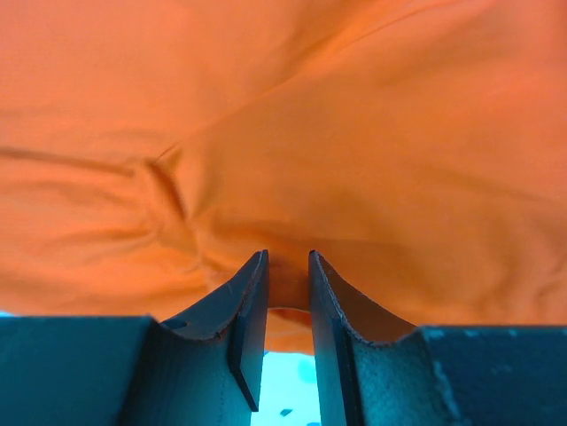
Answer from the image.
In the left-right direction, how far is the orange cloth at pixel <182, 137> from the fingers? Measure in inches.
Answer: left 2.1
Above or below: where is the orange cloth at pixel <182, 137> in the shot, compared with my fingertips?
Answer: above
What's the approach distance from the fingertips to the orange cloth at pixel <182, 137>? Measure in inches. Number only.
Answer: 2.5
